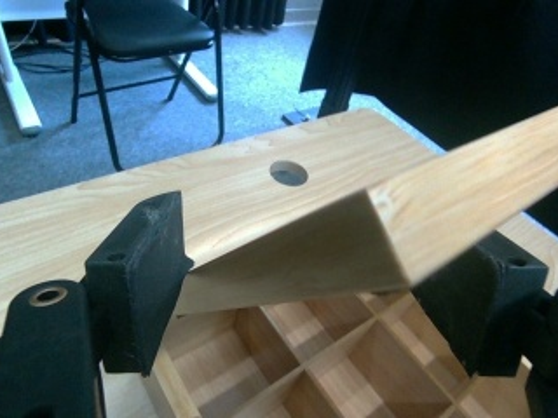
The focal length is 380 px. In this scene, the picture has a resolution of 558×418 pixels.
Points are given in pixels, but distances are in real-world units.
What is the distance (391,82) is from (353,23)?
9.81 inches

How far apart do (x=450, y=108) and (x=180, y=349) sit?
1126mm

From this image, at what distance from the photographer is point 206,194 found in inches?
16.81

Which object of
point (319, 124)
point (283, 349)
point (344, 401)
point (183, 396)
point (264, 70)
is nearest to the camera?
point (183, 396)

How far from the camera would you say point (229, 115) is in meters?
1.606

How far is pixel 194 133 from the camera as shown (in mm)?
1479

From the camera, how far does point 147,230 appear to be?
0.078m

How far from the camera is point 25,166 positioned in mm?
1187

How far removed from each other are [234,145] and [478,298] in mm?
450

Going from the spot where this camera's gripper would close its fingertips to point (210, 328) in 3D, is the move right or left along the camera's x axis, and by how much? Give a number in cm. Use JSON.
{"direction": "left", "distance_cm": 5.7}

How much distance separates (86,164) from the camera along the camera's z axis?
124.9cm

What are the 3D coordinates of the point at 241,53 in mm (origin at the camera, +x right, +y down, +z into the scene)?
(-207, -854, 2060)

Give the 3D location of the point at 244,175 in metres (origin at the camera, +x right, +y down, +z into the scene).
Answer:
(-0.042, -0.042, 0.463)

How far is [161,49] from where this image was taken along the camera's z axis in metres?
1.061

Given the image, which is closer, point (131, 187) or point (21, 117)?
point (131, 187)

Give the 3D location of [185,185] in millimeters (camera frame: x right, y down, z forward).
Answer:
(-108, -27, 431)

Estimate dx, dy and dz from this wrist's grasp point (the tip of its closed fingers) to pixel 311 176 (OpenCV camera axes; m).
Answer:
(0.036, -0.049, 0.372)

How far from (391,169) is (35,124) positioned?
1282 mm

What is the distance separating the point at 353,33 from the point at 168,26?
656mm

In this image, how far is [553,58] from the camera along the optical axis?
0.872 metres

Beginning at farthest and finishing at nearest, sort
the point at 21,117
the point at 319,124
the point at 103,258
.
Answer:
the point at 21,117 → the point at 319,124 → the point at 103,258

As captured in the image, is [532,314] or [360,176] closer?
[532,314]

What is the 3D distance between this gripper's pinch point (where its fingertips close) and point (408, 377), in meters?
0.202

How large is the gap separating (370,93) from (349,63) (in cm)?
14.0

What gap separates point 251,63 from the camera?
199.6 cm

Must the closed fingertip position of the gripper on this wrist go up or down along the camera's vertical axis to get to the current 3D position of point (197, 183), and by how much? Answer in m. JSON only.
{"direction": "up", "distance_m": 0.037}
